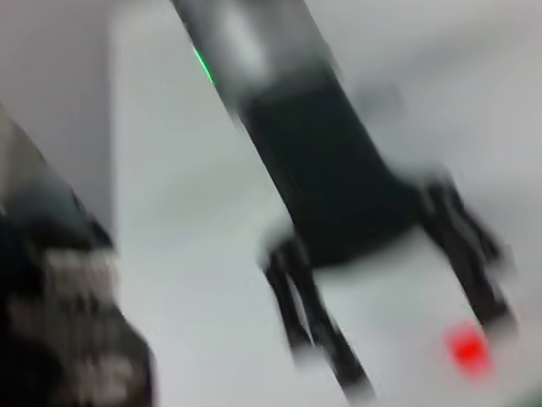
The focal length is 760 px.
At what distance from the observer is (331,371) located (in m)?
0.422

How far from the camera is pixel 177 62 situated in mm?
679

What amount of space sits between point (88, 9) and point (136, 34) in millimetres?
86

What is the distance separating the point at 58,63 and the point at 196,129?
0.293 m

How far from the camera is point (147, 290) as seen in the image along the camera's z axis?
509 mm

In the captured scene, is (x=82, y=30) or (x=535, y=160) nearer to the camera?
(x=535, y=160)

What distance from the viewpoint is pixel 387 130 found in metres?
0.533

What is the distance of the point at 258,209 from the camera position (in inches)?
20.63

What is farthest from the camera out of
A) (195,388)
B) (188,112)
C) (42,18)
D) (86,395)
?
(86,395)

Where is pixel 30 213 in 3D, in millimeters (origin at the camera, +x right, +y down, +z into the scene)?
(-493, 21, 1571)

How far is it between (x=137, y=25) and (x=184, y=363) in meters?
0.397

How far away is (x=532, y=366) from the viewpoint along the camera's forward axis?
1.267 ft

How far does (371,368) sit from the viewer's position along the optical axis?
0.415 m

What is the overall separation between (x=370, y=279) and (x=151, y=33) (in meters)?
0.380

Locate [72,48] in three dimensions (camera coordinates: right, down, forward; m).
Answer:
(-0.210, -0.163, 0.816)

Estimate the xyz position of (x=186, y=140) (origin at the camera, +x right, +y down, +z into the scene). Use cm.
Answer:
(-6.6, -4.9, 60.0)

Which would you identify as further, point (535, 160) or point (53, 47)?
point (53, 47)

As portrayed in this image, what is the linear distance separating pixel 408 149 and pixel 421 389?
0.179m

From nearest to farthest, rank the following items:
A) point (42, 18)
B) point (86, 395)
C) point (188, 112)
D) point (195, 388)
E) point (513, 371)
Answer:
point (513, 371) → point (195, 388) → point (188, 112) → point (42, 18) → point (86, 395)

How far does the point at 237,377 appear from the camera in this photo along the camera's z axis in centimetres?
44.0

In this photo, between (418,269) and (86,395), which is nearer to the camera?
(418,269)

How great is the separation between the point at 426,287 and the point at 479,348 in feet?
0.166

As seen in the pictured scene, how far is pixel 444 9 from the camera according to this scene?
604 mm
